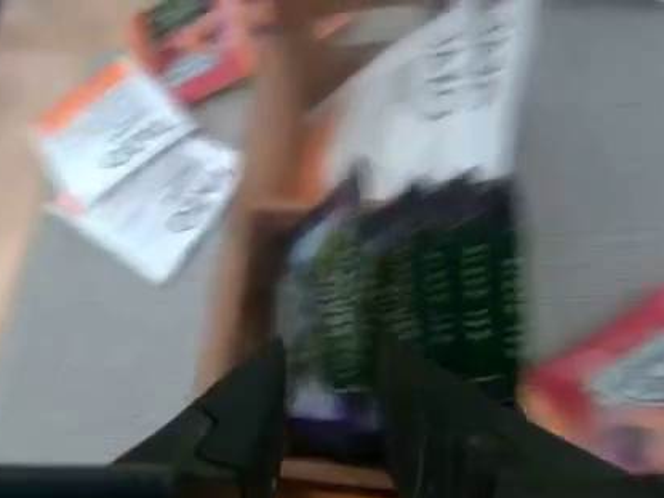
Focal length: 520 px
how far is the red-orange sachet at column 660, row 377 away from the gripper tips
0.11 m
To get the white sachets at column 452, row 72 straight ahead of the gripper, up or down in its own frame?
up
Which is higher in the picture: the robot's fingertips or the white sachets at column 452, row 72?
the white sachets at column 452, row 72
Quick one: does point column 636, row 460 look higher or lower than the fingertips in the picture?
lower
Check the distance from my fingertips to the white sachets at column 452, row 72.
0.10 m
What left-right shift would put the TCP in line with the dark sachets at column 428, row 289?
right: 0.02 m
